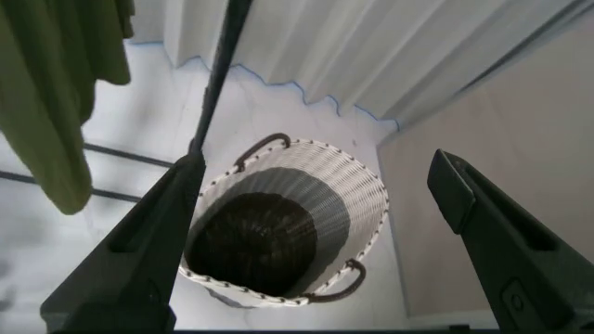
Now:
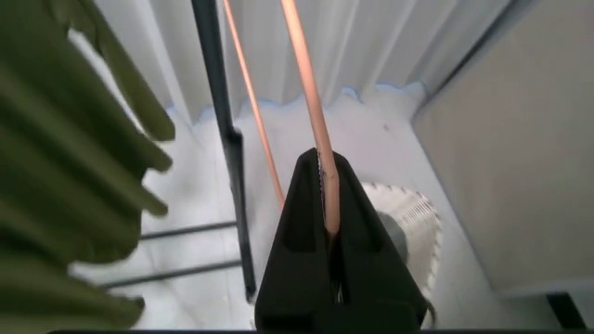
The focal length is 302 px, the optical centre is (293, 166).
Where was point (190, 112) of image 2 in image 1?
[179, 55]
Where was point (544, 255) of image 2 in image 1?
[462, 286]
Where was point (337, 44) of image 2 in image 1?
[339, 43]
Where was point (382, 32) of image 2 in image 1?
[381, 48]
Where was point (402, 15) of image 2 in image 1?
[402, 37]
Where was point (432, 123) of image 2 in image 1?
[396, 152]
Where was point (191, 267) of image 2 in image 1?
[118, 194]
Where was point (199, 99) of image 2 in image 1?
[191, 44]
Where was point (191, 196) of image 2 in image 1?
[147, 127]
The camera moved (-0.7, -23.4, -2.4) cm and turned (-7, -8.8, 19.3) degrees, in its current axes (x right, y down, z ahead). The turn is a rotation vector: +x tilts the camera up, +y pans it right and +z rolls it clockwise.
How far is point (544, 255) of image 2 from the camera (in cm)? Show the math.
In image 1: (462, 286)
Lens distortion: small
With the camera's turn undone = (462, 286) rotated by (7, 8.8, -19.3) degrees = (550, 182)
Shift in y = 182 - 255 = -73 px
Pixels from centre = 182 - 166 = 16 px
Depth = (focal length × move down - pixels from centre × move ahead) / shift = (302 × (-23.4) - 16 × (-2.4)) / (-73) = (-7066.8 - (-38.4)) / (-73) = -7028.4 / (-73) = 96.3 cm
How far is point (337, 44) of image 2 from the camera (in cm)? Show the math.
In image 1: (339, 43)
Lens distortion: small
With the camera's turn undone = (339, 43) rotated by (7, 8.8, -19.3) degrees = (337, -23)
Shift in y = -23 - 44 = -67 px
Pixels from centre = -23 - 166 = -189 px
Depth = (focal length × move down - pixels from centre × move ahead) / shift = (302 × (-23.4) - (-189) × (-2.4)) / (-67) = (-7066.8 - 453.6) / (-67) = -7520.4 / (-67) = 112.2 cm
